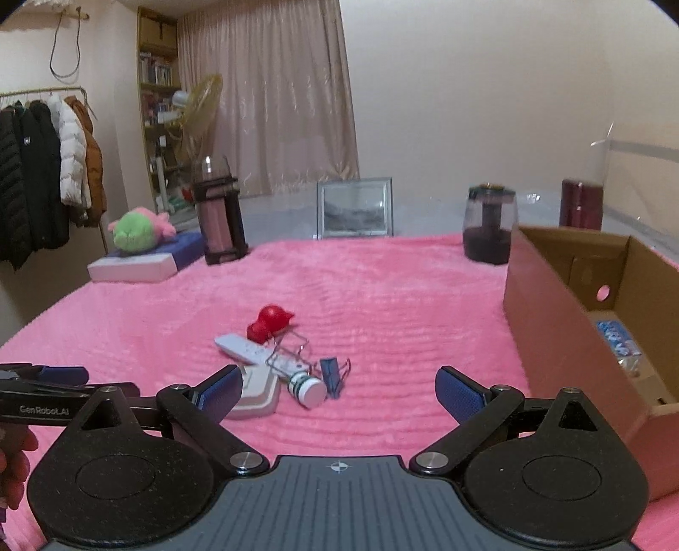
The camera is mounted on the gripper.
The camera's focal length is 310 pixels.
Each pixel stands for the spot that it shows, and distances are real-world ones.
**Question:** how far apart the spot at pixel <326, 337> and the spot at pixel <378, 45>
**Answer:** It comes to 1299 millimetres.

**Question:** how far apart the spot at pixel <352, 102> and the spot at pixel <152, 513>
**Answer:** It comes to 1438 millimetres.

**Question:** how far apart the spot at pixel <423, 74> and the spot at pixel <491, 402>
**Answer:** It comes to 1418 millimetres.

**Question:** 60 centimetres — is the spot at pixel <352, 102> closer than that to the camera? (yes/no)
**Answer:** No

